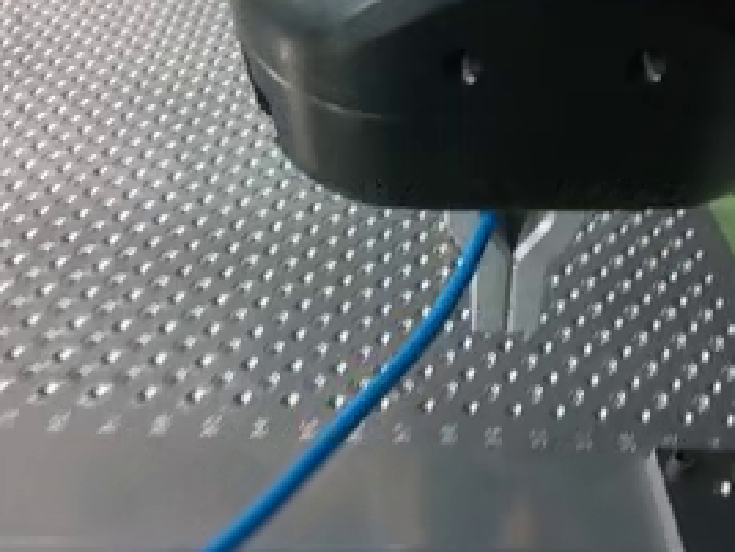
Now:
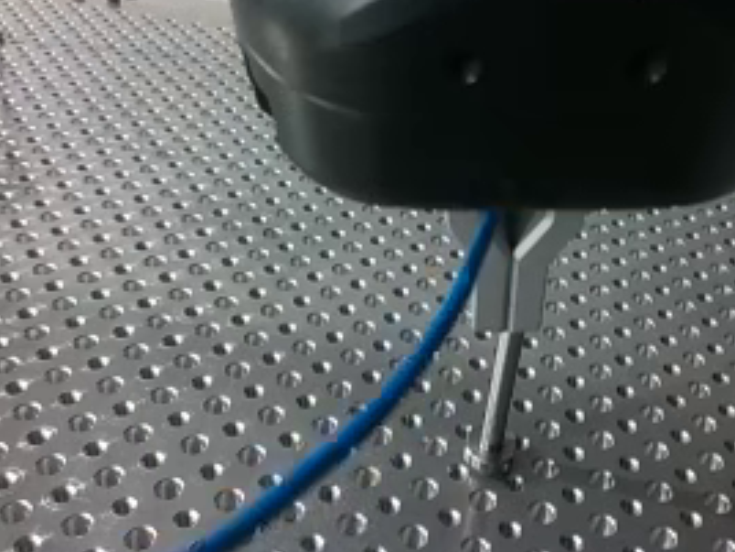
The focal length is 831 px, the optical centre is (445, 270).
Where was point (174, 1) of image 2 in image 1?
out of view
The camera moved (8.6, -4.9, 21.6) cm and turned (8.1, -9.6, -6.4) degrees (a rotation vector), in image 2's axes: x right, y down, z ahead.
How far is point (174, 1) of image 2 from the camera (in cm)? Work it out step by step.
Match in image 1: out of view, so can't triangulate
Depth: about 68.5 cm
